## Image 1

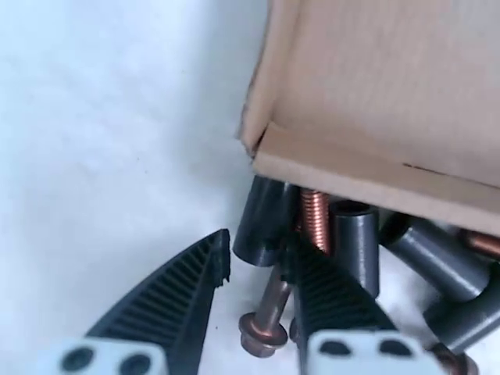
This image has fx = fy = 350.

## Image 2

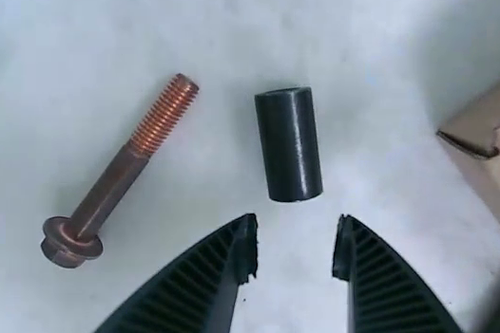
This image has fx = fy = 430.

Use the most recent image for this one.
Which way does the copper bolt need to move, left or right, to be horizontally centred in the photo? Right
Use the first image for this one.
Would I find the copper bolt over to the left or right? Right
